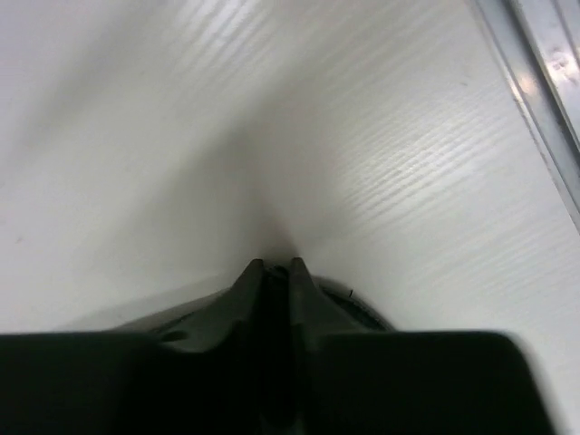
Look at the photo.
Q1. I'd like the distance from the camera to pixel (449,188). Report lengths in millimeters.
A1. About 134 millimeters

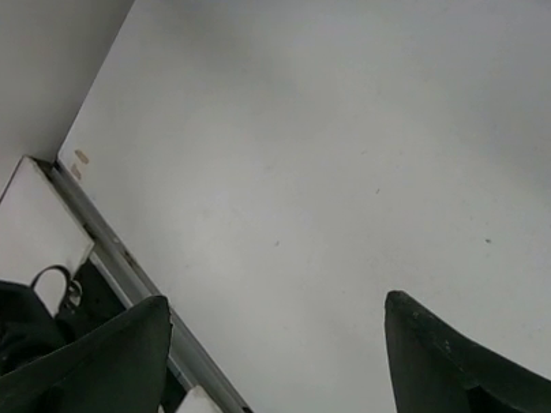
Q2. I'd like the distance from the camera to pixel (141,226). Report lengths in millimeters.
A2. About 534 millimeters

